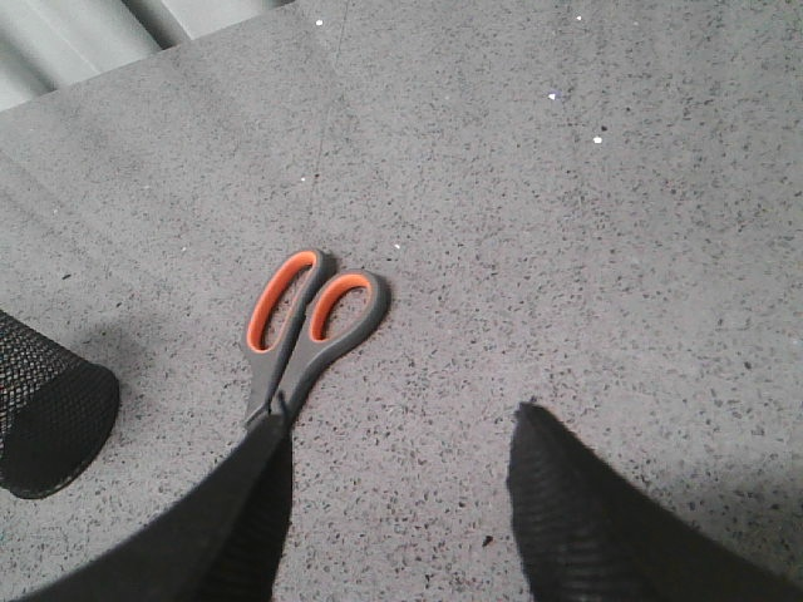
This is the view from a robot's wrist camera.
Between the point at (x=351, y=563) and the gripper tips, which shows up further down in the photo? the point at (x=351, y=563)
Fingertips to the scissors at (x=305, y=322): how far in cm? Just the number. 21.1
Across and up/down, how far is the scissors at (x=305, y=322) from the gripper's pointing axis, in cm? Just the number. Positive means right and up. (-5.0, -5.9)
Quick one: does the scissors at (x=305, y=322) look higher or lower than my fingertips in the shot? higher
